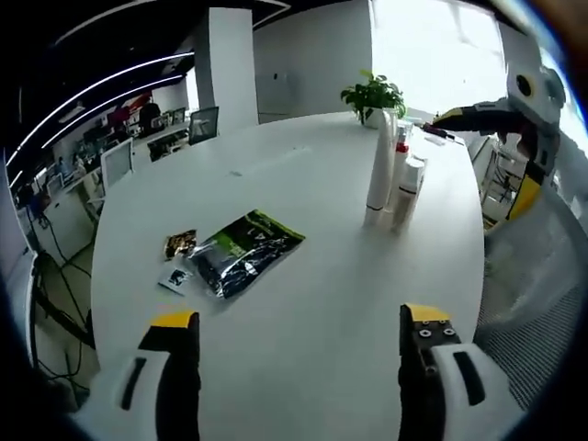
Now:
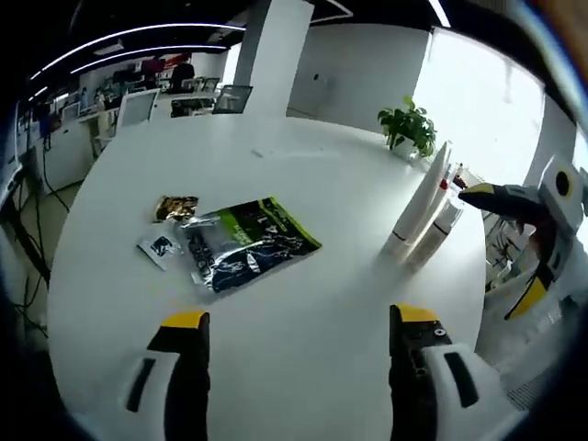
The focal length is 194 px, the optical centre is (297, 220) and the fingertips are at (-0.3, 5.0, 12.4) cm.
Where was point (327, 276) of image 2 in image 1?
[315, 261]
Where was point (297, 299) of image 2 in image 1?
[292, 288]
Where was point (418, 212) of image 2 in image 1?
[381, 182]
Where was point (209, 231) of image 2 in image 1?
[210, 253]
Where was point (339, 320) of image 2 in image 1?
[333, 296]
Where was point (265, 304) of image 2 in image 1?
[266, 298]
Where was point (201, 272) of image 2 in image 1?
[213, 287]
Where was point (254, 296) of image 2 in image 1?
[256, 296]
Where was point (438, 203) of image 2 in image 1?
[402, 166]
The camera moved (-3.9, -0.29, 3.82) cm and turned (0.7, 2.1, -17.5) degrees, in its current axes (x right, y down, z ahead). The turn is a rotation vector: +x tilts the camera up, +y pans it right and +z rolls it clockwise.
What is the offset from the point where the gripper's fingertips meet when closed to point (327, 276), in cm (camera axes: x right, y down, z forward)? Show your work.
Same point in image 1: (315, 261)
Lens distortion: small
Corrected for the turn = (315, 261) rotated by (-0.7, -2.1, 17.5) degrees = (294, 266)
Shift in x = 294 - 327 = -33 px
Pixels from centre = 294 - 297 = -3 px
Depth = (focal length * move right - pixels from centre * move ahead) / shift = (194 * (-3.9) - (-3) * 3.82) / (-33) = (-756.6 - (-11.46)) / (-33) = -745.14 / (-33) = 22.6 cm
Right of the camera ≈ 3.6 cm
Down from the camera ≈ 6.7 cm
Offset = (right, down, depth) - fingertips = (3.6, 6.7, 22.6) - (-0.3, 5.0, 12.4) = (3.9, 1.7, 10.2) cm
Between the fingers? no
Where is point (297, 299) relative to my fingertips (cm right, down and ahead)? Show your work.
Same point in image 1: (292, 288)
Lens distortion: small
Corrected for the turn = (292, 288) rotated by (-0.7, -2.1, 17.5) degrees = (264, 285)
Shift in x = 264 - 297 = -33 px
Pixels from centre = 264 - 297 = -33 px
Depth = (focal length * move right - pixels from centre * move ahead) / shift = (194 * (-3.9) - (-33) * 3.82) / (-33) = (-756.6 - (-126.06)) / (-33) = -630.54 / (-33) = 19.1 cm
Right of the camera ≈ 0.0 cm
Down from the camera ≈ 8.3 cm
Offset = (right, down, depth) - fingertips = (0.0, 8.3, 19.1) - (-0.3, 5.0, 12.4) = (0.3, 3.3, 6.7) cm
Between the fingers? no
